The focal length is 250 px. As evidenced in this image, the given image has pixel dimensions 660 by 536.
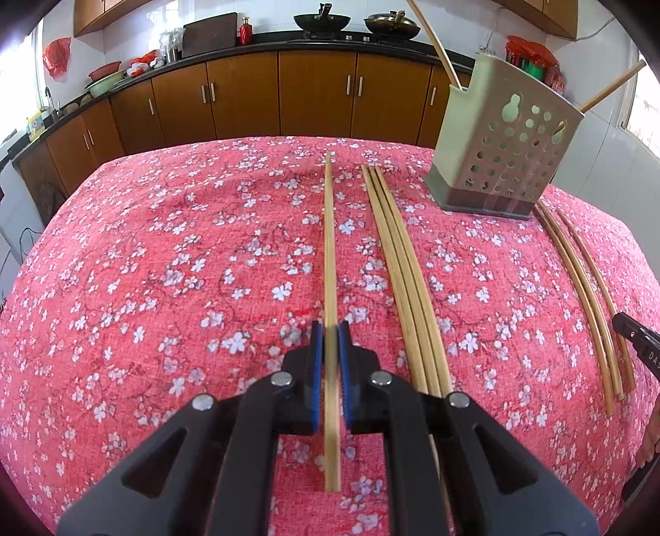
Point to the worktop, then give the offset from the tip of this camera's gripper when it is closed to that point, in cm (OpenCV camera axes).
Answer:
(165,268), offset (-11.1, -3.5, 1.7)

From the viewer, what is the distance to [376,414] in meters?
0.064

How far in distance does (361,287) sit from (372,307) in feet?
0.048

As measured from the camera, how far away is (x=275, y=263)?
0.155m

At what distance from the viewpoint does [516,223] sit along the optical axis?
20.6 centimetres

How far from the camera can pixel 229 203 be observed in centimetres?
19.3

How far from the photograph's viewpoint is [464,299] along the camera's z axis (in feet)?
0.474

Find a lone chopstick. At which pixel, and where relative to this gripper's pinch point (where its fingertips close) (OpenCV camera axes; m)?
(329,248), offset (0.001, -0.048, 0.026)

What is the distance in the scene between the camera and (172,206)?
18.8cm

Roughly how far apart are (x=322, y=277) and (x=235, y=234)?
71 millimetres

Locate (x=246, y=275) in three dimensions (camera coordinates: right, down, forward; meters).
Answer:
(-0.050, 0.004, 0.149)

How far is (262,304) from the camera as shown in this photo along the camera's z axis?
0.137m

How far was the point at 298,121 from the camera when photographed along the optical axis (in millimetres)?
1169

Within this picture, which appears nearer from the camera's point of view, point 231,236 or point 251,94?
point 231,236

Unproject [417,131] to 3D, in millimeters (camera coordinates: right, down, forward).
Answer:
(488, -755, 1181)

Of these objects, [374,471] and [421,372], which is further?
[421,372]

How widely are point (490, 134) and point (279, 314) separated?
0.198 m

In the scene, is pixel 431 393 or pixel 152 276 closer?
pixel 431 393

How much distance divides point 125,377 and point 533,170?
0.350m
